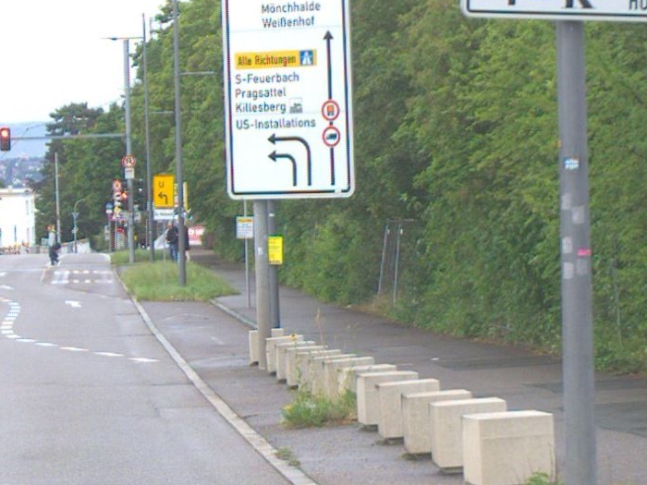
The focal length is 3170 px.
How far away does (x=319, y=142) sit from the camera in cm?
4419

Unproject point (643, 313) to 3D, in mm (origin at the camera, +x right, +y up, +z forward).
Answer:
(3724, -833, 37248)

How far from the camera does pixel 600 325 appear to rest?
43.1m

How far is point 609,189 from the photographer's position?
35497mm

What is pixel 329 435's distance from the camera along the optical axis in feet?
93.3

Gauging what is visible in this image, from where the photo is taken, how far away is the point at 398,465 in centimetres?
2408

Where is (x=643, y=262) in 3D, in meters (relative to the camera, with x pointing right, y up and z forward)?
(3.85, -0.25, 38.48)

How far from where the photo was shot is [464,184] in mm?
49759

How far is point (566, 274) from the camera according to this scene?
44780mm

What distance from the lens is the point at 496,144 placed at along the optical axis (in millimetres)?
45881

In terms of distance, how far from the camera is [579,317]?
1738 inches
